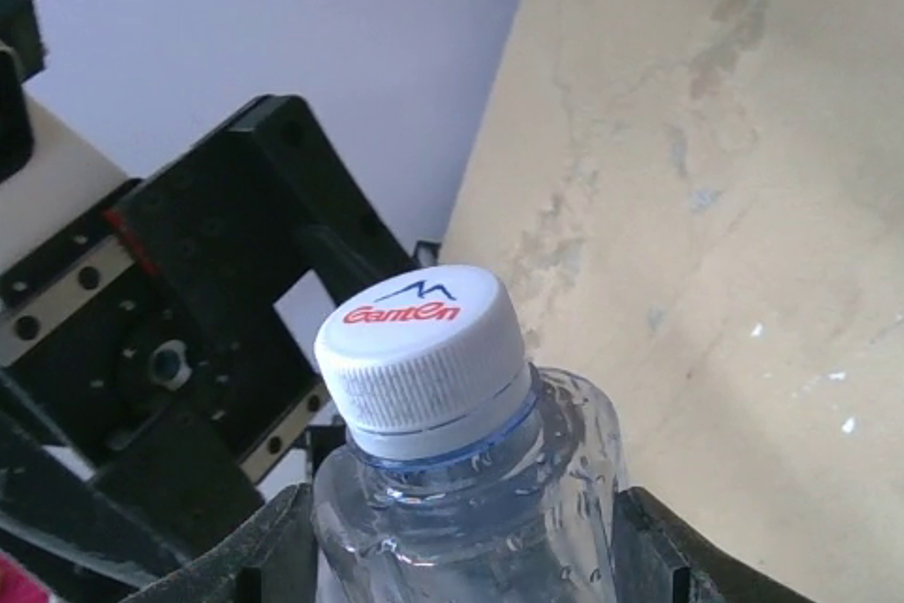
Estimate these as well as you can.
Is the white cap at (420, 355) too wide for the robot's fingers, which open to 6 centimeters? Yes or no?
No
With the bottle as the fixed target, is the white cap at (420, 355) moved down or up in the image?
down
